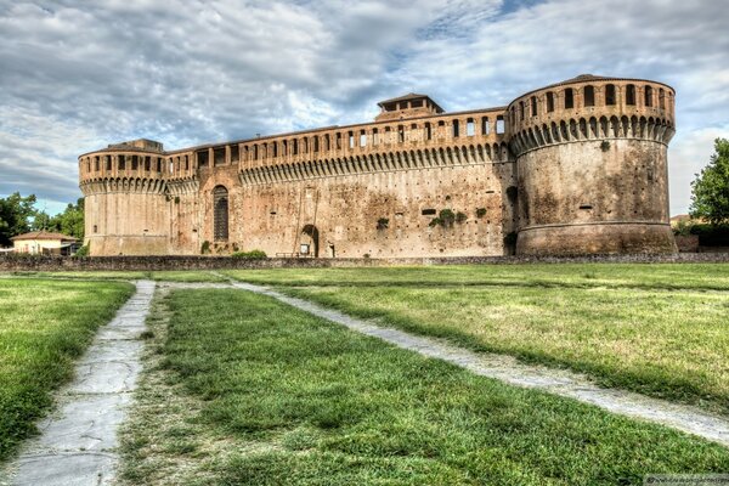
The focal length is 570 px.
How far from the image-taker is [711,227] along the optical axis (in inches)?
1615

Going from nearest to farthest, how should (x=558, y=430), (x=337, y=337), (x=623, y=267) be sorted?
(x=558, y=430)
(x=337, y=337)
(x=623, y=267)

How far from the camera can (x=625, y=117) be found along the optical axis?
30094mm

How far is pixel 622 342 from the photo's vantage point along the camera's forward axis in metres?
6.09

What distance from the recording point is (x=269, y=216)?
45.0m

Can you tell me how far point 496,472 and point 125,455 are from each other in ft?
6.23

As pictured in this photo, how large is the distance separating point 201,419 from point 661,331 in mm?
5527

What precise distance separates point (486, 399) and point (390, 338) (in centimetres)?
326

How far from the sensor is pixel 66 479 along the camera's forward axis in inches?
106

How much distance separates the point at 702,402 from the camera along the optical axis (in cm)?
396

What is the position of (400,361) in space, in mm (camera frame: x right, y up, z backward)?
(332, -1097, -5273)

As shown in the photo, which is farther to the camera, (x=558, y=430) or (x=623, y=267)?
(x=623, y=267)

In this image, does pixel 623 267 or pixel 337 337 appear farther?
pixel 623 267

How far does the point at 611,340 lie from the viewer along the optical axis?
20.3 feet

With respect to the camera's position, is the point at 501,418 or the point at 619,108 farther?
the point at 619,108

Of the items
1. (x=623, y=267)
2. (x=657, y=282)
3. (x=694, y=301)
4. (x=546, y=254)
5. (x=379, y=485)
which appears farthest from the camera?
(x=546, y=254)

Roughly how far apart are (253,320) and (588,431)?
5.82 metres

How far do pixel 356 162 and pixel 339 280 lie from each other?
23.2 meters

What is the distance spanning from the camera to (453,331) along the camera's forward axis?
23.4 feet

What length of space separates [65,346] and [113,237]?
156 feet

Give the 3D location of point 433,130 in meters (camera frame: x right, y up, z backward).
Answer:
(4.53, 7.42, -37.62)

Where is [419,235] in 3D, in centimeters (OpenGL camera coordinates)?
(374, 53, -3850)

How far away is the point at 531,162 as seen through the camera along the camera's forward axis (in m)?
33.2
